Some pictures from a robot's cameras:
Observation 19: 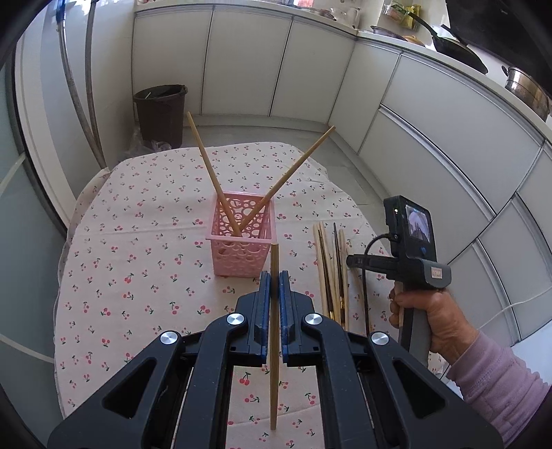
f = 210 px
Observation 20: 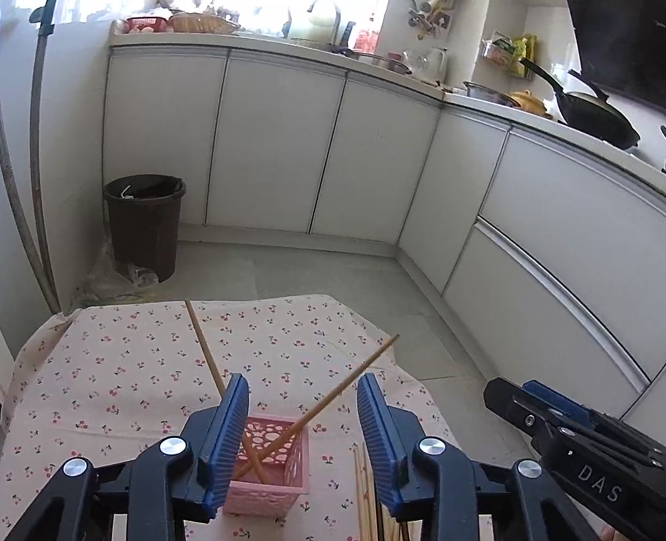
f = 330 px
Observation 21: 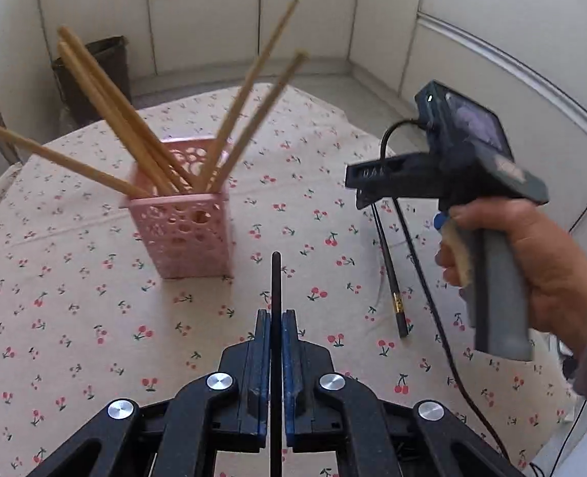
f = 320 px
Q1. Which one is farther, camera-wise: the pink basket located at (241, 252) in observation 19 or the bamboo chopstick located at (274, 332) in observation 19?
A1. The pink basket sits farther back.

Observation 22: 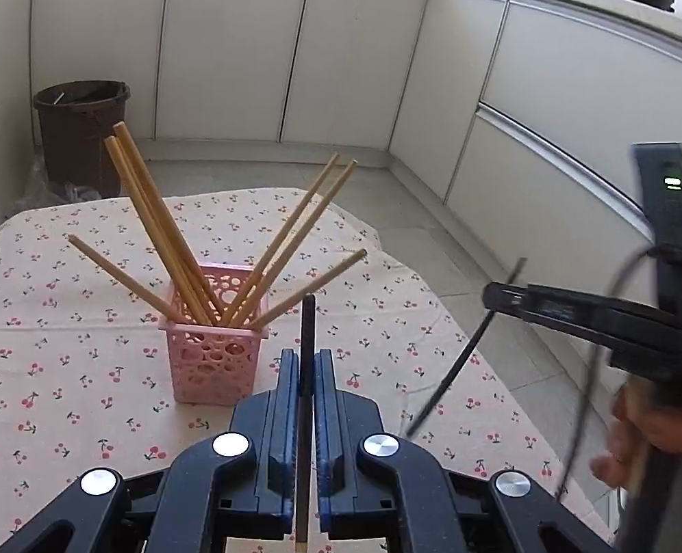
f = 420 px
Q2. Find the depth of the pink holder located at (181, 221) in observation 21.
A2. It's roughly 21.2 centimetres from the lens.

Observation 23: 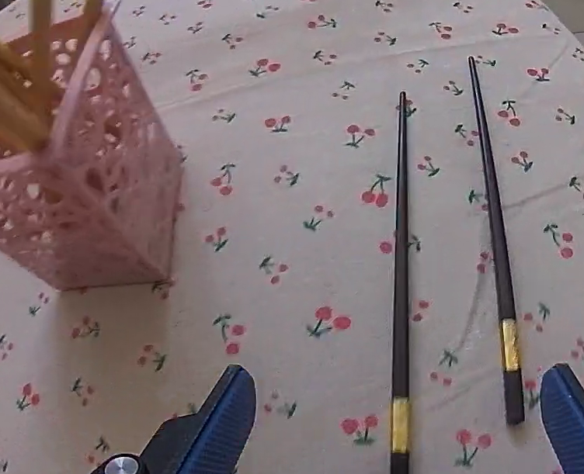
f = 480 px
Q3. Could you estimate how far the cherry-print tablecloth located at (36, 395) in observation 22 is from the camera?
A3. It's roughly 28.6 centimetres from the lens.

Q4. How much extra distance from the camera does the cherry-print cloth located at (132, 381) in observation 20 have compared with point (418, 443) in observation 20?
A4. Around 27.9 centimetres, I think.

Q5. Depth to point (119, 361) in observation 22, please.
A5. The camera is 34.6 centimetres from point (119, 361) in observation 22.

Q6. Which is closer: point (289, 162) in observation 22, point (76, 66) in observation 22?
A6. It looks like point (76, 66) in observation 22 is nearer.

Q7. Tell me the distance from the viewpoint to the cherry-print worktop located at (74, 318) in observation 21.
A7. About 22.7 centimetres.

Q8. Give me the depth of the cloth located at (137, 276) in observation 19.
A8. Depth: 25.9 centimetres.

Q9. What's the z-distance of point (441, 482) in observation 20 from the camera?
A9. 6.5 centimetres or so.

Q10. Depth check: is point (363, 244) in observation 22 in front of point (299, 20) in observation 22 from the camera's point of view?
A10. yep

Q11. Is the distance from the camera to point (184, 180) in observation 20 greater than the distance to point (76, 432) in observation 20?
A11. yep

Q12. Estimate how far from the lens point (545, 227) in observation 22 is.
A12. Looks like 87.2 centimetres.

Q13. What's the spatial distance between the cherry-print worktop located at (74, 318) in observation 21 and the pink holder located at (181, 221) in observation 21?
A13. Roughly 14.6 centimetres.

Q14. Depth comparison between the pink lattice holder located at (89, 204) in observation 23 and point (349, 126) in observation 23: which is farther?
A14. I'd go with point (349, 126) in observation 23.

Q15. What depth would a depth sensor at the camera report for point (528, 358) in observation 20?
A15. Point (528, 358) in observation 20 sits about 77.1 centimetres away.

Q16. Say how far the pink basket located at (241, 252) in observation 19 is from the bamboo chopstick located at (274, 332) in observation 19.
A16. That's roughly 13.9 centimetres.

